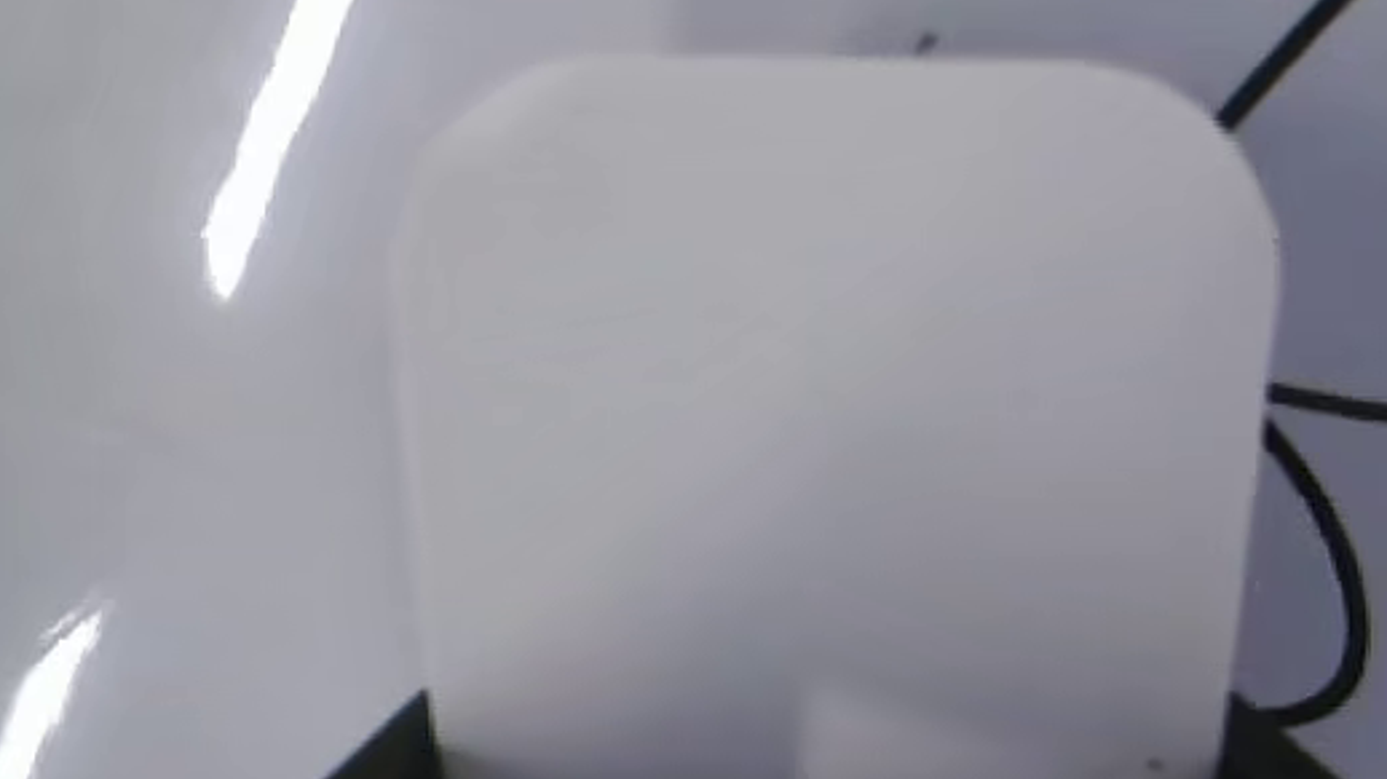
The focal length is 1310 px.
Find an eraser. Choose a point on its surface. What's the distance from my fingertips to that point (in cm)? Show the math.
Where the fingertips would meet: at (821, 765), depth ~ 12.1 cm
Eraser: at (828, 432), depth ~ 9.3 cm
Ahead = object depth - fingertip depth = 9.3 - 12.1 = -2.8 cm
Right of the fingertips ~ 0.1 cm
Down from the fingertips ~ -3.0 cm
Total distance = sqrt(ahead**2 + right**2 + down**2) = sqrt((-2.8)**2 + 0.1**2 + (-3.0)**2) = 4.1 cm
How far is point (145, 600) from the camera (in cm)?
17.2
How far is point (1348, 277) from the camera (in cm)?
13.5
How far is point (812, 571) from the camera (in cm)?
9.6
